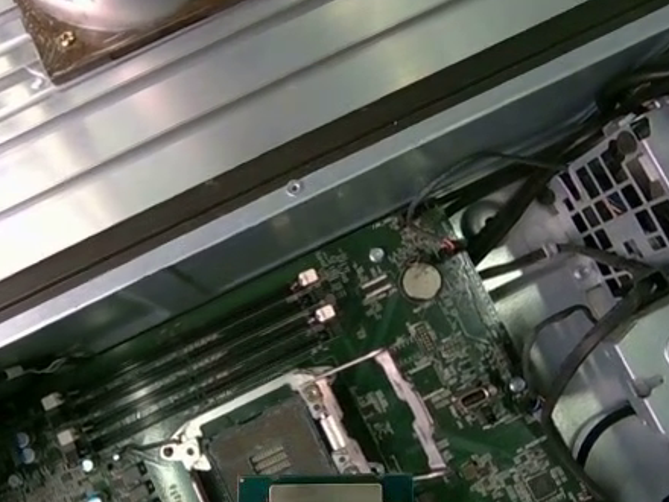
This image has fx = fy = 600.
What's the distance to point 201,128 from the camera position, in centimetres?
36.4 cm

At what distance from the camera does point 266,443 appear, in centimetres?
30.8 cm

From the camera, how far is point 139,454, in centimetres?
30.5 cm

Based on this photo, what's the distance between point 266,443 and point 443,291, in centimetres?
12.4 cm

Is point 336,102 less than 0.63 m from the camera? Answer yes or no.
yes

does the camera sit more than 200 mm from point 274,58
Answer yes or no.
yes

